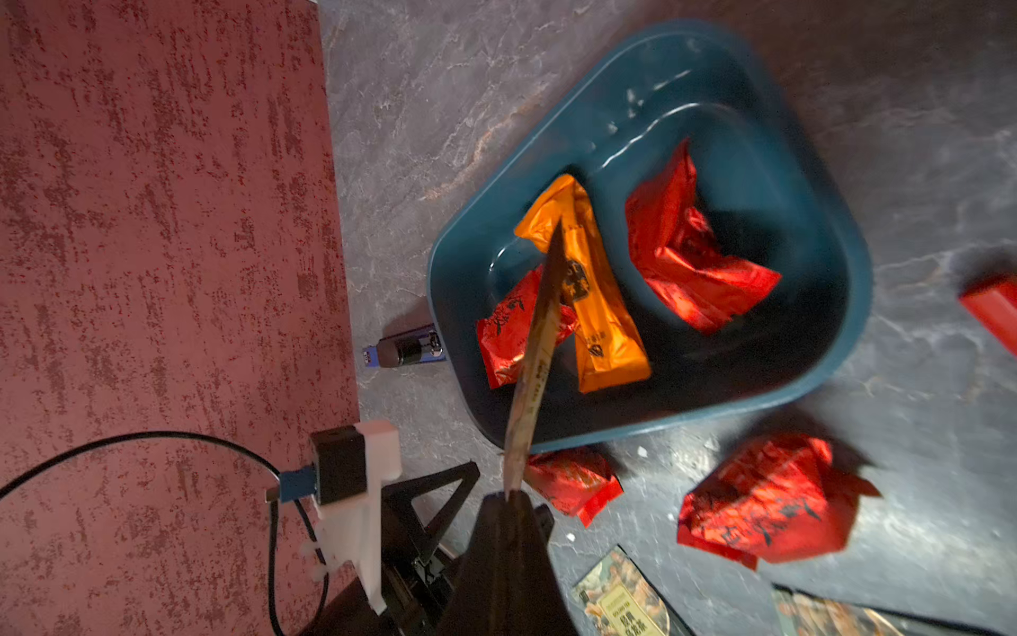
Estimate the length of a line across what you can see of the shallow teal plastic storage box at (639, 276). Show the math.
Real size: about 16.4 cm
Edges: (547, 114), (719, 416)
Size in the image = sqrt((719 - 547)^2 + (416 - 114)^2) = 348 px
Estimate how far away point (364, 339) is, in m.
0.54
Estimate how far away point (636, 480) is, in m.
0.27
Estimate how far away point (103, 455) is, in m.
0.42
